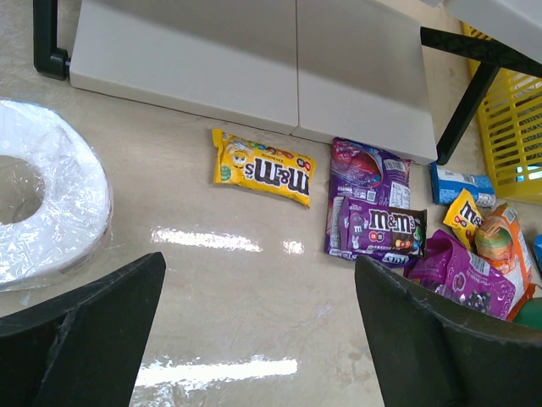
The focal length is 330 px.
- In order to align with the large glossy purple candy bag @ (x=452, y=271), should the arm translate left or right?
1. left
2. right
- 2. right
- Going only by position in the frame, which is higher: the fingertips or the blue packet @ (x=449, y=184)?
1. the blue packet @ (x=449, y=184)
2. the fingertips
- 1. the blue packet @ (x=449, y=184)
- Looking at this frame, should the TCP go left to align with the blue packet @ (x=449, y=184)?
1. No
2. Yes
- 1. No
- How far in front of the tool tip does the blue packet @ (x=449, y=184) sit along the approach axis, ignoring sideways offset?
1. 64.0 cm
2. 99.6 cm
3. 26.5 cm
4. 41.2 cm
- 3. 26.5 cm
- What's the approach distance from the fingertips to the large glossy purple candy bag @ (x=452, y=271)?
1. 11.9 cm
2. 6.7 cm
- 1. 11.9 cm
